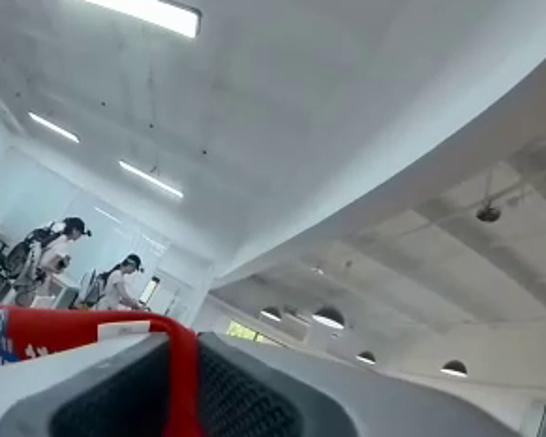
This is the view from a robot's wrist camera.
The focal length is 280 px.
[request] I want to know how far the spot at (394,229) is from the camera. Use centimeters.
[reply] Approx. 381 centimetres.
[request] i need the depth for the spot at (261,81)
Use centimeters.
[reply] Approx. 293 centimetres.
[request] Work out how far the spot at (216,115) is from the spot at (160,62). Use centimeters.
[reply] Approx. 100 centimetres.
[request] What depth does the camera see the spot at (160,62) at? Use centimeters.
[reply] Approx. 301 centimetres.
